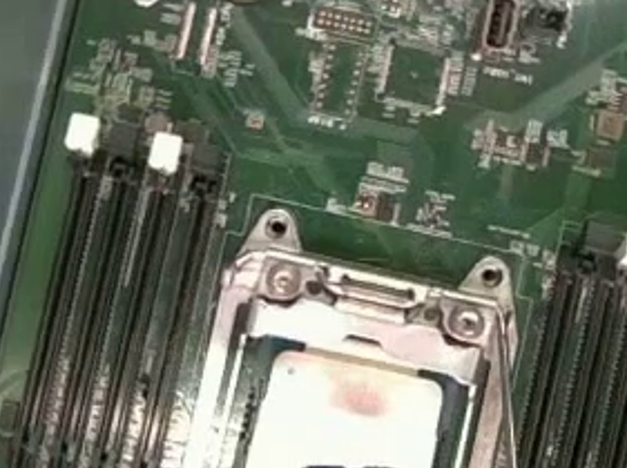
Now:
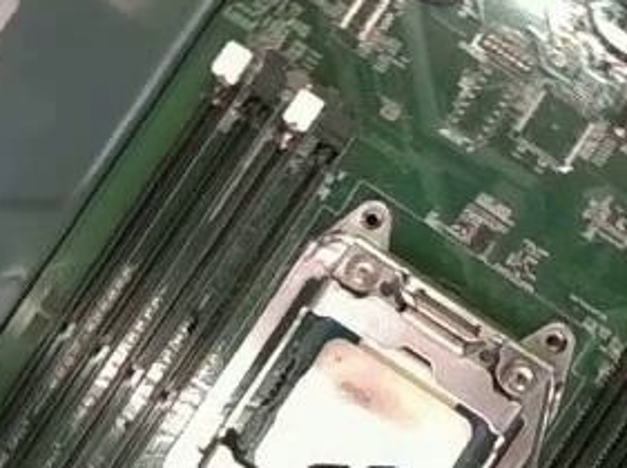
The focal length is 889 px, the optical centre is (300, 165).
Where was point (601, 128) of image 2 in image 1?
[457, 59]
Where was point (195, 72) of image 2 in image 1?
[59, 151]
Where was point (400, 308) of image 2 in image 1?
[332, 301]
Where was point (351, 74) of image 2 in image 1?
[205, 99]
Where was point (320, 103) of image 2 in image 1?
[178, 140]
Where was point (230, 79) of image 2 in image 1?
[88, 148]
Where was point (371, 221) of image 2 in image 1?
[277, 229]
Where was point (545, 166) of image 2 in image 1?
[419, 115]
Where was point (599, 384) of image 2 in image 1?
[546, 299]
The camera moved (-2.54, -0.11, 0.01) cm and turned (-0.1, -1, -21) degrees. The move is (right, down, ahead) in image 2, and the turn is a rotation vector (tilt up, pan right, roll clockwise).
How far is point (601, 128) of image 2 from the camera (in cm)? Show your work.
Match in image 1: (457, 59)
Lens distortion: small
Corrected for the turn = (457, 59) rotated by (0.1, 1, 21) degrees = (501, 123)
Disparity in x = 501 - 601 = -100 px
Pixels from centre = 501 - 300 = 201 px
Depth = (focal length · move right - pixels from centre · move ahead) / disparity = (889 · (-2.54) - 201 · 0.01) / (-100) = (-2258.06 - 2.01) / (-100) = -2260.07 / (-100) = 22.6 cm
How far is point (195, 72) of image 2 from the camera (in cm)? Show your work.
Match in image 1: (59, 151)
Lens distortion: small
Corrected for the turn = (59, 151) rotated by (0.1, 1, 21) degrees = (96, 67)
Disparity in x = 96 - 195 = -99 px
Pixels from centre = 96 - 300 = -204 px
Depth = (focal length · move right - pixels from centre · move ahead) / disparity = (889 · (-2.54) - (-204) · 0.01) / (-99) = (-2258.06 - (-2.04)) / (-99) = -2256.02 / (-99) = 22.8 cm
